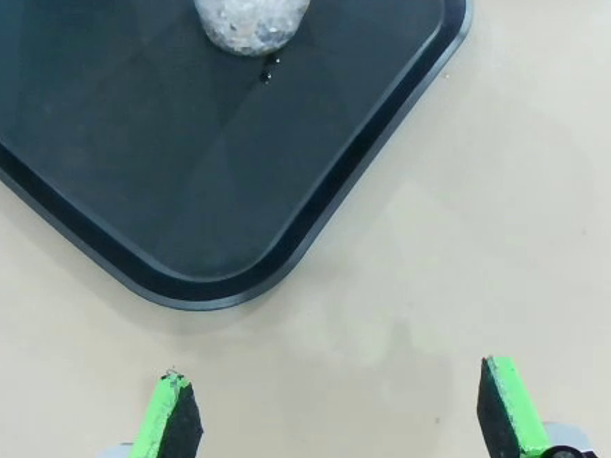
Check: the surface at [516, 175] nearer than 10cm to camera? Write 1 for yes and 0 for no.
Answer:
0
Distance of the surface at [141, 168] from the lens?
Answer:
24.4cm.
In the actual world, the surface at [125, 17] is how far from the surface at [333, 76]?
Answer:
12.4cm.
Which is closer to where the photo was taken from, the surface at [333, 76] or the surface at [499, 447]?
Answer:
The surface at [499, 447].
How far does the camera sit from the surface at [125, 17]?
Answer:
25.6cm.
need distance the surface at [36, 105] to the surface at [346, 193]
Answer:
17.6cm.
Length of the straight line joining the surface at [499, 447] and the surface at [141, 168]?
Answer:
20.7cm.
